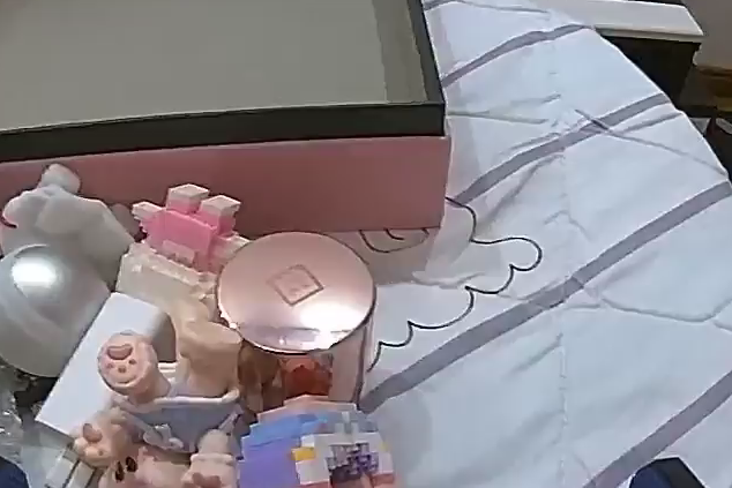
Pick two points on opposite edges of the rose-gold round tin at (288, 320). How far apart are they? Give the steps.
Actual size ≈ 4.0 cm
Endpoints: (224, 320), (370, 320)
Size in the image = 370 − 224 = 146 px
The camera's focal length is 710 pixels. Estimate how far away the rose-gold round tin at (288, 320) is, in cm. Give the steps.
Distance = focal length × actual size ÷ size in the image = 710 × 4.0 ÷ 146 = 19.5 cm
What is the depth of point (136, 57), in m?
0.35
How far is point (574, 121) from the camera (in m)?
0.31
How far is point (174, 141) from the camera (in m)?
0.24
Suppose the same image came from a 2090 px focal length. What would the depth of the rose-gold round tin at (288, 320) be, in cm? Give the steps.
Distance = focal length × actual size ÷ size in the image = 2090 × 4.0 ÷ 146 = 57.3 cm
